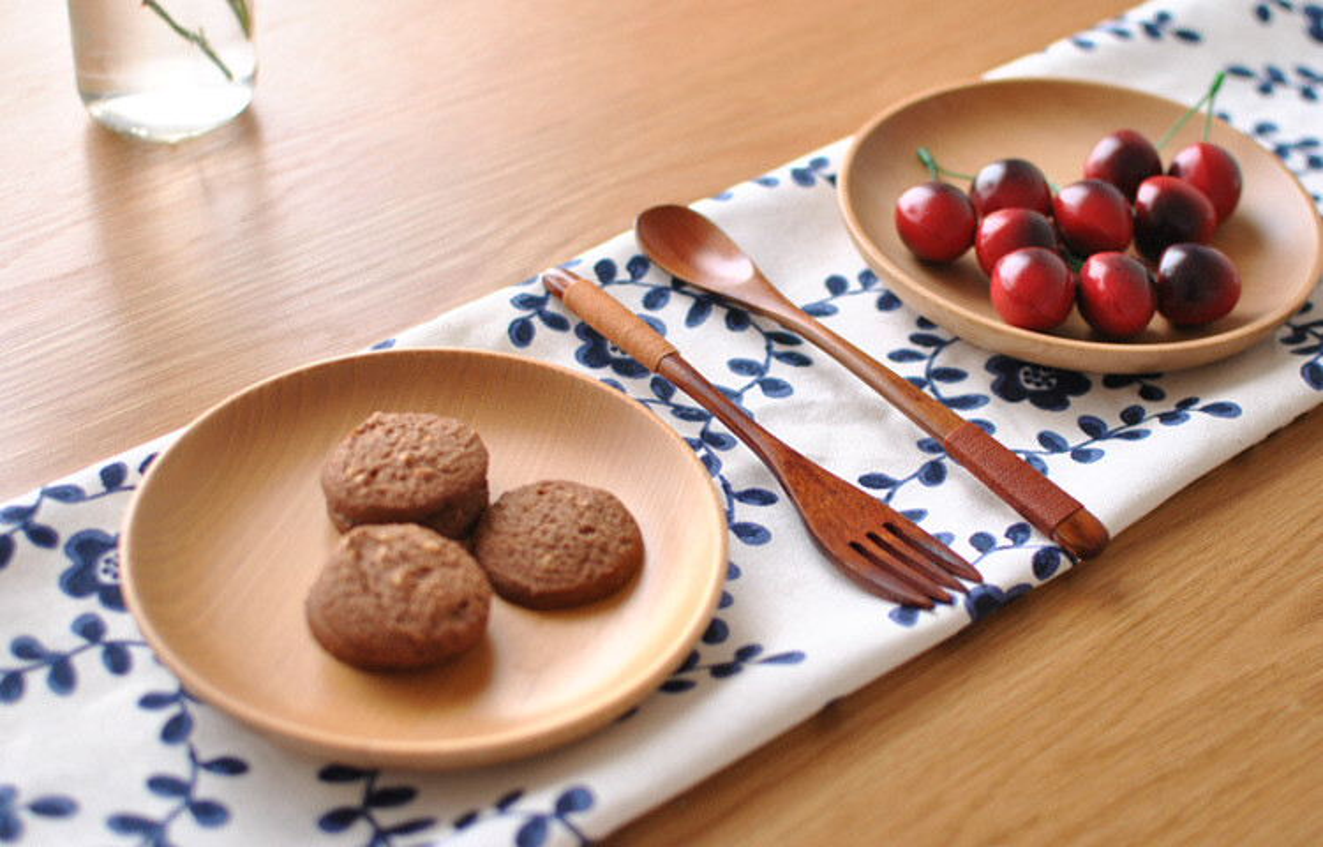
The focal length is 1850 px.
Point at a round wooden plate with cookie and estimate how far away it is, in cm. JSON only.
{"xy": [485, 683], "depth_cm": 52.2}
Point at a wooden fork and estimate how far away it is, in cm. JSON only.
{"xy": [803, 480], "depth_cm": 59.6}
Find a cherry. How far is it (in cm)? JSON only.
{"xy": [1117, 293], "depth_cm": 64.2}
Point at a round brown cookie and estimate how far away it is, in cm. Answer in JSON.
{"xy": [397, 599], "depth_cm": 51.1}
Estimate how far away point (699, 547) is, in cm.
55.4
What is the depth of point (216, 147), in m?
0.754
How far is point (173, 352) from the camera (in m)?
0.654
